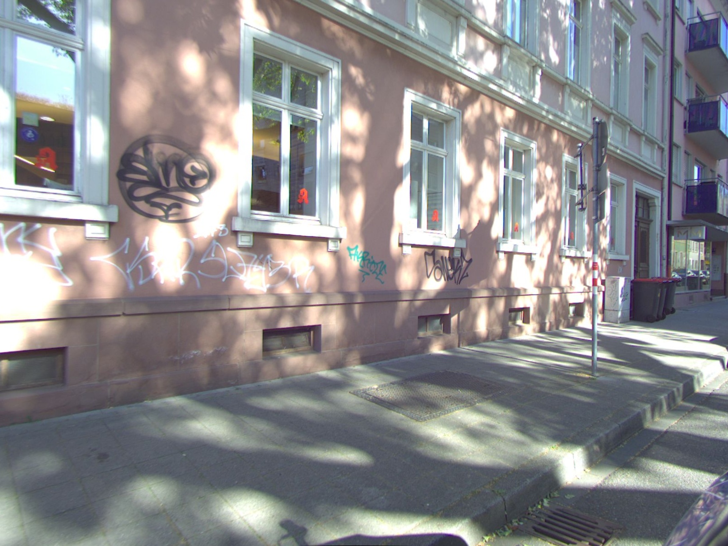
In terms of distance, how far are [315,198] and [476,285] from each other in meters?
3.25

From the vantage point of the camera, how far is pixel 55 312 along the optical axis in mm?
3493

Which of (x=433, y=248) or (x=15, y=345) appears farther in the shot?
(x=433, y=248)

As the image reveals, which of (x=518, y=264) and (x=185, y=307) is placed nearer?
(x=185, y=307)

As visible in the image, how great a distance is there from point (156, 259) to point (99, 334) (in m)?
0.77

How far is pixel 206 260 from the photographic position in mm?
4423

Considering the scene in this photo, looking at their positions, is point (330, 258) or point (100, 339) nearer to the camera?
point (100, 339)

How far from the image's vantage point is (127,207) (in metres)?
3.92

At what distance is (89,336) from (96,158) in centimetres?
144

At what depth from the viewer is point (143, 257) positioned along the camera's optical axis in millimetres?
4022

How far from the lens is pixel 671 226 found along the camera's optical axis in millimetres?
14768

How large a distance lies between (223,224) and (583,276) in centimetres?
867

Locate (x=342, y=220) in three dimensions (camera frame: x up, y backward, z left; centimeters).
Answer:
(63, -557, 27)

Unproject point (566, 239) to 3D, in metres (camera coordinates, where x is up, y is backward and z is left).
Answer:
(0.69, -9.75, -4.35)

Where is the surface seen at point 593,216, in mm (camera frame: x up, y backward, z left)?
(1279, -10682, -5376)

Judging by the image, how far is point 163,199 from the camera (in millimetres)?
4116

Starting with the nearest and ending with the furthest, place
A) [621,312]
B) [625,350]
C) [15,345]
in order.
[15,345], [625,350], [621,312]

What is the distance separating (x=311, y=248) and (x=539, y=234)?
5.51 m

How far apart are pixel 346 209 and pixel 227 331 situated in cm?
207

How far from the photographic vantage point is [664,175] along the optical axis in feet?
46.7

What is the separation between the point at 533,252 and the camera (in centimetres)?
881

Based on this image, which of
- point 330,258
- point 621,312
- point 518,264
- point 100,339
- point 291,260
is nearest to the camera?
point 100,339

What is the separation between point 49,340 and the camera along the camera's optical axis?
3495 millimetres
